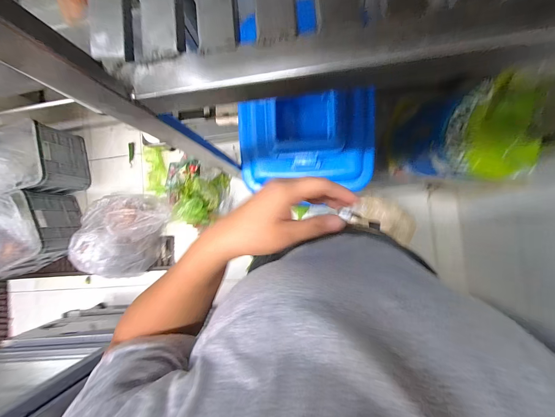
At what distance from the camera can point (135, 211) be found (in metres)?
1.370

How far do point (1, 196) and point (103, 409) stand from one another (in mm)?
1585

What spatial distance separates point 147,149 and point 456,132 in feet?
4.940

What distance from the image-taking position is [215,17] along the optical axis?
0.779ft

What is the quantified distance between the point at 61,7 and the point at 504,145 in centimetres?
112.7

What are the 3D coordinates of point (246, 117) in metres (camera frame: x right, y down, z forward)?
(-0.077, -0.224, 0.622)

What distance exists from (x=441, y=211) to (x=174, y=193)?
57.50 inches

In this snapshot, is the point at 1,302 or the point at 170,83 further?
the point at 1,302

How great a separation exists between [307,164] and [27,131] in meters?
1.536

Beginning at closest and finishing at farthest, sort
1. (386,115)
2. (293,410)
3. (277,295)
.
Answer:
(293,410)
(277,295)
(386,115)

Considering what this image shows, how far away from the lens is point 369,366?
0.497 feet

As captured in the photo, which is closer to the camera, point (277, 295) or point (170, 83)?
point (277, 295)

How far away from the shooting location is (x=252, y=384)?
0.520 feet

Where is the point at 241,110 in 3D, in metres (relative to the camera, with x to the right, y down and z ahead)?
(-0.091, -0.242, 0.627)

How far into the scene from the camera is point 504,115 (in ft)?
2.168

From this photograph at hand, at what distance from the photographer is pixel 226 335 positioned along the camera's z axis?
17.8cm

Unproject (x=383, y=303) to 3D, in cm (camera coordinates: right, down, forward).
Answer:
(8.2, 7.3, 19.4)

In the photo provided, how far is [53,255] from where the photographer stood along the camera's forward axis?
149.2cm

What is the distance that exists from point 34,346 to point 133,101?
57.20 inches

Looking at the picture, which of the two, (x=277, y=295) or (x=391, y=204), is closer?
(x=277, y=295)

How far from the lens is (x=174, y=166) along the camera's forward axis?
1.438m

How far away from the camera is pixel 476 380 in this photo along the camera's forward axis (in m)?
0.144

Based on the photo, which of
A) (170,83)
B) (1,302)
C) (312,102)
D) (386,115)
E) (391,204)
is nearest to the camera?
(170,83)
